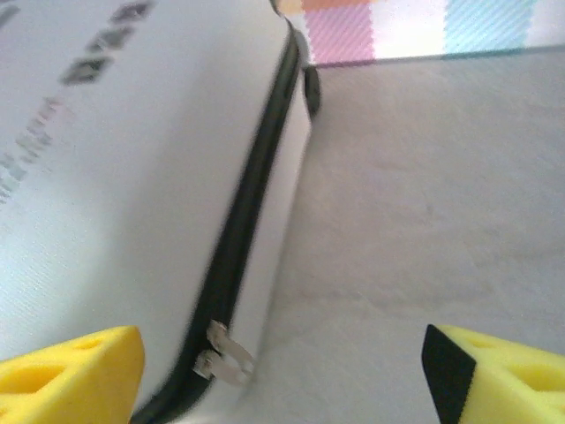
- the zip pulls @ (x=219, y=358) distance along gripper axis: 7 centimetres
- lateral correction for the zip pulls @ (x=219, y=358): Left
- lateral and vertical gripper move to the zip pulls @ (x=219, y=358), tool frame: Left by 4 centimetres, down by 9 centimetres
